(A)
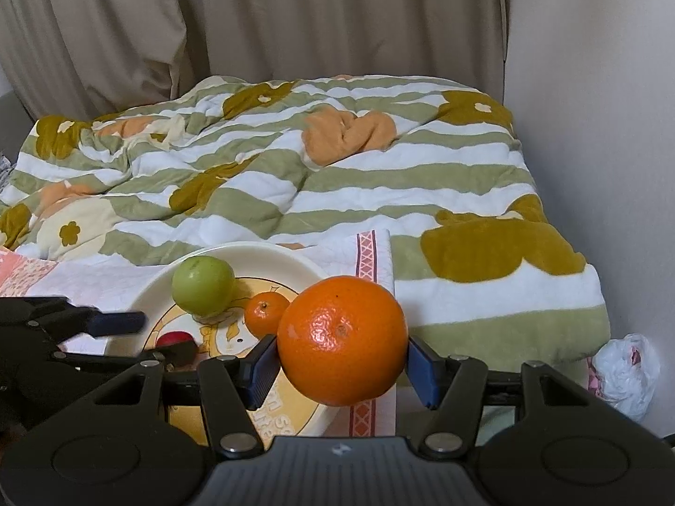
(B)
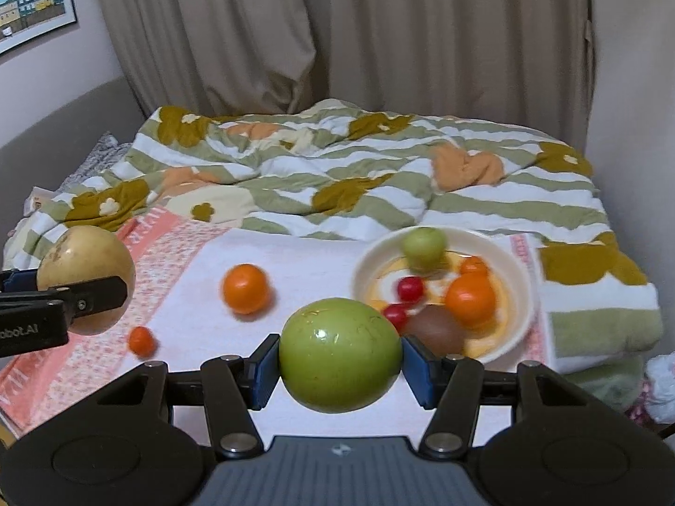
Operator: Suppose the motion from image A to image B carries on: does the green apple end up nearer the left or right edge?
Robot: right
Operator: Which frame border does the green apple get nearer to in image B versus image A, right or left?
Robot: right
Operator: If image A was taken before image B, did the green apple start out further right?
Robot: no
